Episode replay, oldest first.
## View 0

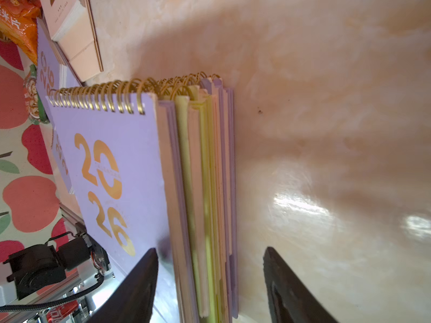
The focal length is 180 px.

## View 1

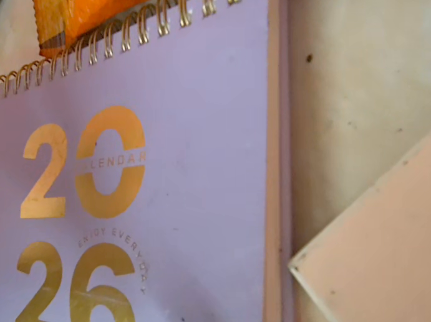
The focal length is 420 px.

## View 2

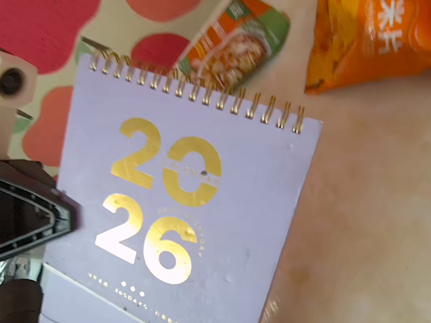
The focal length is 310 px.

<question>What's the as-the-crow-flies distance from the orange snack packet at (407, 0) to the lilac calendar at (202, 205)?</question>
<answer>~0.195 metres</answer>
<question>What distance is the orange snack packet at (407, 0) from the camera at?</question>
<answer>~0.220 metres</answer>
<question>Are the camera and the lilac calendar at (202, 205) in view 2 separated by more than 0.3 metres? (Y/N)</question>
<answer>N</answer>
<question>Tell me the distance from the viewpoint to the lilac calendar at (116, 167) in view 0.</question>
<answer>~0.101 metres</answer>
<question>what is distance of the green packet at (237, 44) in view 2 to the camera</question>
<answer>~0.390 metres</answer>
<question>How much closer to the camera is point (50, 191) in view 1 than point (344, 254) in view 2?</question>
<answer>0.080 metres</answer>
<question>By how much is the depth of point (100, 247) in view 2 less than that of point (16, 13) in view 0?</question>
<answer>0.140 metres</answer>
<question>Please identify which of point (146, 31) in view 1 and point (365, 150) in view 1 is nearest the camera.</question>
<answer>Point (365, 150) in view 1</answer>
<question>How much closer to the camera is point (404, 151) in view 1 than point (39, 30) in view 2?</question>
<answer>0.367 metres</answer>
